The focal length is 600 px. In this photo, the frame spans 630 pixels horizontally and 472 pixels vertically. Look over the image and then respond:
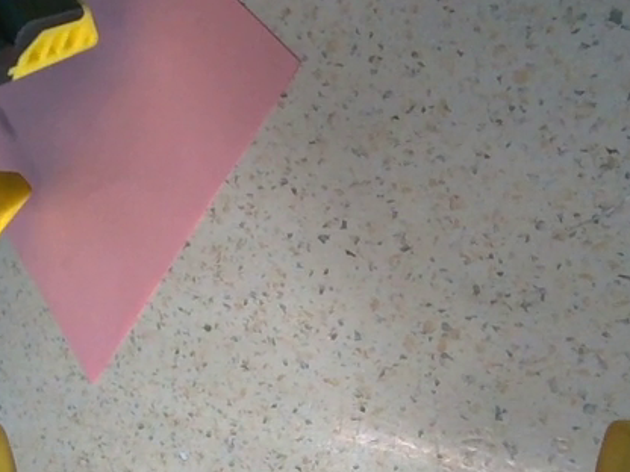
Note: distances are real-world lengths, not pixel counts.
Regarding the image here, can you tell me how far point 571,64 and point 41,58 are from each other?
174mm

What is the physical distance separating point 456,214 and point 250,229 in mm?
83

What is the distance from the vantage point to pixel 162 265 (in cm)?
26.2

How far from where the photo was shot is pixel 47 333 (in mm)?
320

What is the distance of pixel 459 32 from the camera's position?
0.179 meters

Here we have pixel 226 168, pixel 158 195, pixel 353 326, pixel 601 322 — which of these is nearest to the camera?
pixel 601 322

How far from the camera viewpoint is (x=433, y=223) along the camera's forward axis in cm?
18.8

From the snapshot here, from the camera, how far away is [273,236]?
22.6 cm

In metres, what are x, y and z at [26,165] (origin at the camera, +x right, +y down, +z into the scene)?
(-0.159, -0.039, 0.320)

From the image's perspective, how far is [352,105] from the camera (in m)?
0.202

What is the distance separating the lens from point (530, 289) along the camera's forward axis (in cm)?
17.3

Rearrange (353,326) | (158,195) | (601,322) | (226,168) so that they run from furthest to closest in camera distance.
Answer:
(158,195)
(226,168)
(353,326)
(601,322)

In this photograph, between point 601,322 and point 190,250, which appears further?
point 190,250

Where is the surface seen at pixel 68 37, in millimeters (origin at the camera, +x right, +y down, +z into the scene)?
(-92, -75, 218)

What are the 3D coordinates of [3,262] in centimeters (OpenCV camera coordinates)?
(-18.3, 1.6, 34.1)

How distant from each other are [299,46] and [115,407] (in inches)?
7.67

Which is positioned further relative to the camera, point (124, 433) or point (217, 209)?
point (124, 433)

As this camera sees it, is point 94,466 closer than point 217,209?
No

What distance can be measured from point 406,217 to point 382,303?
1.20 inches

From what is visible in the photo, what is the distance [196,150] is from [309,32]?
70 millimetres

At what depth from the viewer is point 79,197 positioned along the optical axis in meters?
0.294

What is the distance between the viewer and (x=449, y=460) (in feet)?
0.628

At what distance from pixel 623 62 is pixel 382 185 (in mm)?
77
